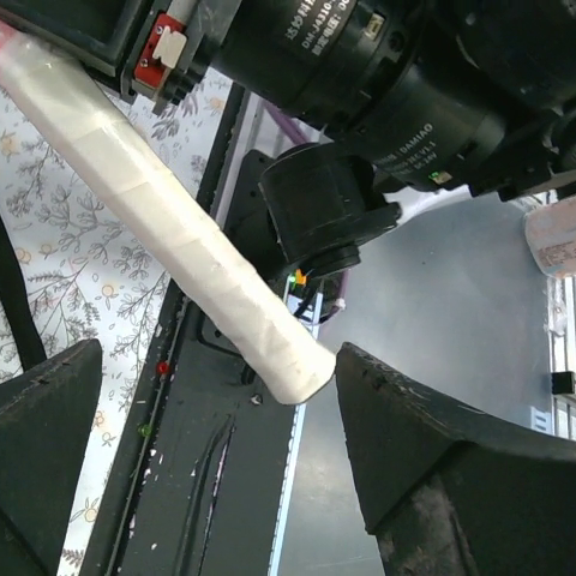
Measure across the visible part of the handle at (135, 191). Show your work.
True size ~ 2.4 cm
Opposite edges: (113, 212), (165, 166)
Size in the image = sqrt((165 - 113)**2 + (212 - 166)**2) = 69 px
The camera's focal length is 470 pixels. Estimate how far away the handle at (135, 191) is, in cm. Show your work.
Distance from the camera = focal length * true size / size in the image = 470 * 2.4 / 69 = 16.3 cm
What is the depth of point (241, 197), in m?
0.43
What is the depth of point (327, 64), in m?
0.15
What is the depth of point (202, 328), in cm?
38.4
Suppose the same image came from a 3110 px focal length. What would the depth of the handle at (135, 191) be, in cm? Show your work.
Distance from the camera = focal length * true size / size in the image = 3110 * 2.4 / 69 = 108.2 cm
